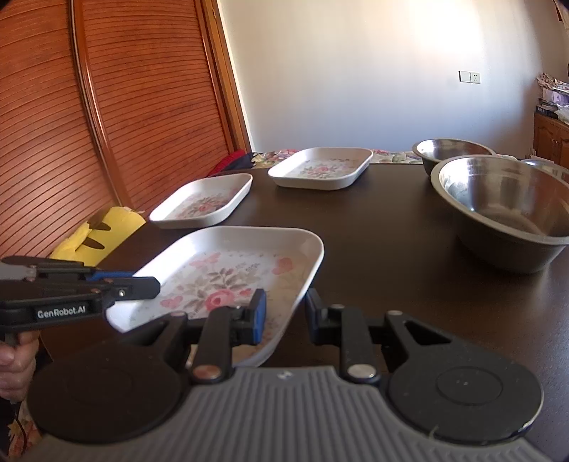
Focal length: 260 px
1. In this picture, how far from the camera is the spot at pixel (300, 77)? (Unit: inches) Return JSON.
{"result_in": 73.5}
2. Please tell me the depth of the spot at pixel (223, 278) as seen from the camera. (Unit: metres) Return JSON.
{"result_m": 0.188}
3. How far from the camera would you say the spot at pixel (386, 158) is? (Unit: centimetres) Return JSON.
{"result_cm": 118.5}
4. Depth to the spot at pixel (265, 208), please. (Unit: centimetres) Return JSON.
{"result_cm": 34.9}
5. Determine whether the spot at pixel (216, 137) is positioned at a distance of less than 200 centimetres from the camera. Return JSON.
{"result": true}
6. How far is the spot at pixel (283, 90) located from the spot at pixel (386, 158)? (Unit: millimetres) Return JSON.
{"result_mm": 1255}
